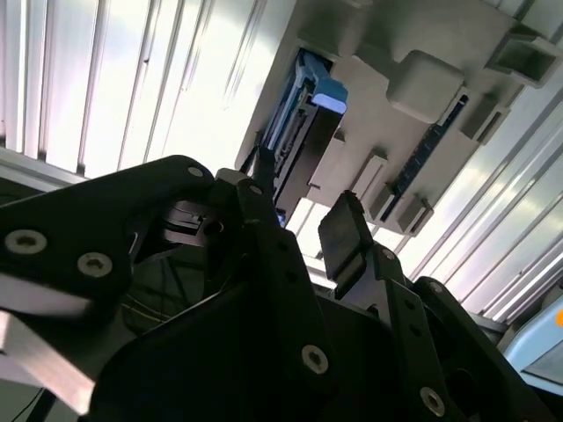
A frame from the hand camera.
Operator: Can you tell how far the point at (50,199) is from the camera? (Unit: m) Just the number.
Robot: 0.073
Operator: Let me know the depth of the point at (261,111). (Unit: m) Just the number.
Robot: 0.323
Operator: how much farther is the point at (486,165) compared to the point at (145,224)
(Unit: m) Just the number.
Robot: 0.263
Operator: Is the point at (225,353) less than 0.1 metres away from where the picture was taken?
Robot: Yes.
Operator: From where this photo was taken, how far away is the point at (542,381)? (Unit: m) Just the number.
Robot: 0.470
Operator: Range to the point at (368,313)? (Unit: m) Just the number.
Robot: 0.093
